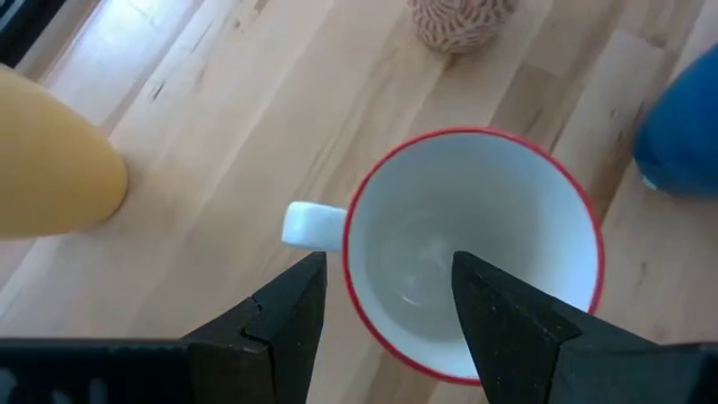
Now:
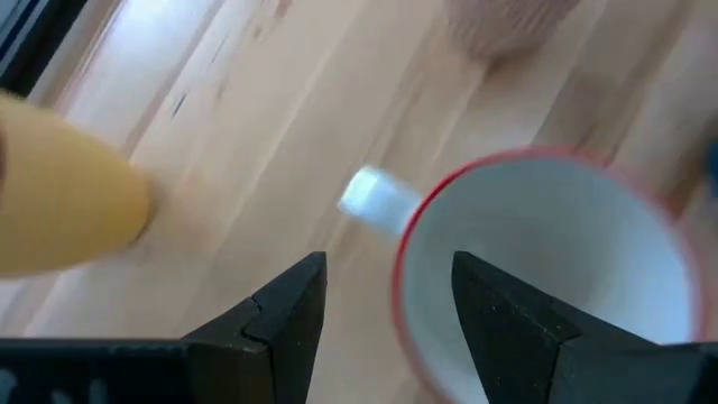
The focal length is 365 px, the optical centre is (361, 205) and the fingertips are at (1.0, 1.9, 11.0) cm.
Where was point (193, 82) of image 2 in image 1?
[173, 69]
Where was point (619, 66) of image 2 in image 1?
[561, 61]
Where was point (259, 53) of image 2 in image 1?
[239, 43]
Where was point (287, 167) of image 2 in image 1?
[260, 151]
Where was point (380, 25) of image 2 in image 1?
[351, 22]
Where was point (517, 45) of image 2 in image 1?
[472, 42]
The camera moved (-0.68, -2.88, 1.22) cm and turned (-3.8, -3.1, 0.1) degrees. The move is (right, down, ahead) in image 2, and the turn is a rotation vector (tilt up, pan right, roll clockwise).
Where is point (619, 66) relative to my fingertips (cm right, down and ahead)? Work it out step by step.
In image 1: (561, 61)
Lens distortion: small
Without the rotation = (561, 61) rotated by (3.8, 3.1, -0.1) degrees = (594, 27)
Parallax in y = 27 − 66 = -39 px
Pixels from centre = 27 − 205 = -178 px
Depth = (focal length × move down − pixels from centre × move ahead) ÷ parallax = (365 × (-2.88) − (-178) × 1.22) ÷ (-39) = (-1051.2 − (-217.16)) ÷ (-39) = -834.04 ÷ (-39) = 21.4 cm
Right of the camera ≈ 15.4 cm
Down from the camera ≈ -8.2 cm
From the fingertips = (right, down, depth) − fingertips = (15.4, -8.2, 21.4) − (1.0, 1.9, 11.0) = (14.4, -10.1, 10.4) cm
Is that point where the fingertips would close? no
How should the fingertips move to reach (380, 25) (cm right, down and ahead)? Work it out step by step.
In image 1: (351, 22)
Lens distortion: small
Without the rotation = (351, 22) rotated by (3.8, 3.1, -0.1) degrees = (370, -9)
Parallax in y = -9 − 25 = -34 px
Pixels from centre = -9 − 205 = -214 px
Depth = (focal length × move down − pixels from centre × move ahead) ÷ parallax = (365 × (-2.88) − (-214) × 1.22) ÷ (-34) = (-1051.2 − (-261.08)) ÷ (-34) = -790.12 ÷ (-34) = 23.2 cm
Right of the camera = (x − centre x) × depth ÷ focal length = (380 − 361) × 23.2 ÷ 365 = 1.2 cm
Down from the camera = (y − centre y) × depth ÷ focal length = (25 − 205) × 23.2 ÷ 365 = -11.4 cm
From the fingertips = (right, down, depth) − fingertips = (1.2, -11.4, 23.2) − (1.0, 1.9, 11.0) = (0.2, -13.3, 12.2) cm
Is that point where the fingertips would close? no
